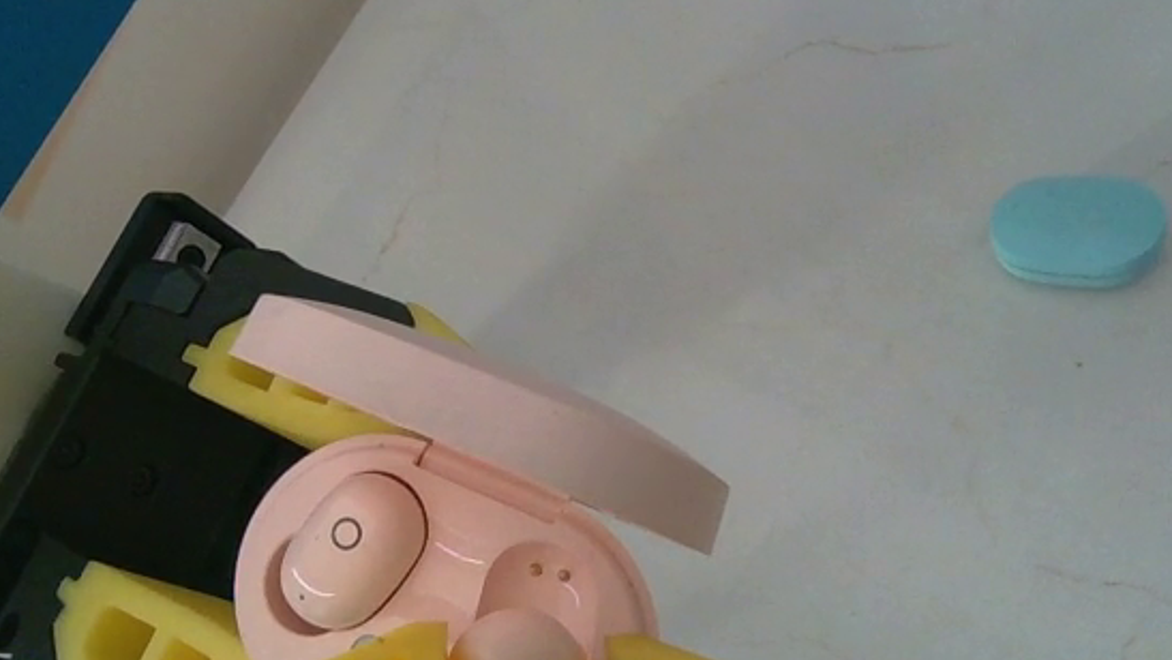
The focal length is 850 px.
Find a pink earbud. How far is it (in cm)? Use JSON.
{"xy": [363, 536], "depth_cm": 10.7}
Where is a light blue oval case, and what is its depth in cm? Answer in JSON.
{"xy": [1076, 232], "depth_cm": 32.8}
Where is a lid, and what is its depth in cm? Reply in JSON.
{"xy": [421, 382], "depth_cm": 9.1}
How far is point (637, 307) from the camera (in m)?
0.455
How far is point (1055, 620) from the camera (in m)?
0.308
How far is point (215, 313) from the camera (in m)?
0.146
